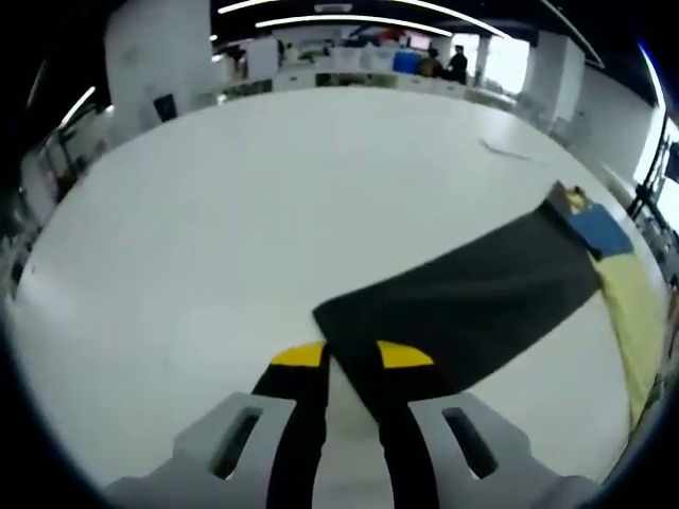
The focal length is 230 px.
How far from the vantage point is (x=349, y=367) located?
11.0cm

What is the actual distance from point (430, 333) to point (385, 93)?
0.776 m

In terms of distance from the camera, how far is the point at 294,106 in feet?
1.588

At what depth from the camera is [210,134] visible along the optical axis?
1.267ft

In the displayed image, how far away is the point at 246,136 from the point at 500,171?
0.442 metres

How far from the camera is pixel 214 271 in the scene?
0.154 meters

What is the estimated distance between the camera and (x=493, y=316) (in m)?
0.128

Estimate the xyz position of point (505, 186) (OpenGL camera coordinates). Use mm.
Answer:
(222, 89, -256)

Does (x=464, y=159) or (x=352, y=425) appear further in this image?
(x=464, y=159)

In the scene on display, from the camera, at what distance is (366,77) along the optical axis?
8.955 ft

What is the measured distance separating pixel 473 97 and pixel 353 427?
3.557 m

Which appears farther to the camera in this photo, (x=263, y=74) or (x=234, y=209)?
(x=263, y=74)

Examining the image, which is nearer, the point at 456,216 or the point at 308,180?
the point at 456,216

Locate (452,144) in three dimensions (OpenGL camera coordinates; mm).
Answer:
(181, 182, -336)

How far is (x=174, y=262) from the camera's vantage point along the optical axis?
0.157m

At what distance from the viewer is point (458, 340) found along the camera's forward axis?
0.413ft

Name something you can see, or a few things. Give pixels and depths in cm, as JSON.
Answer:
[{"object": "dark grey sleeve", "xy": [467, 292], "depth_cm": 14.1}]

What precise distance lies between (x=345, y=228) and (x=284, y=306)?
0.082 meters
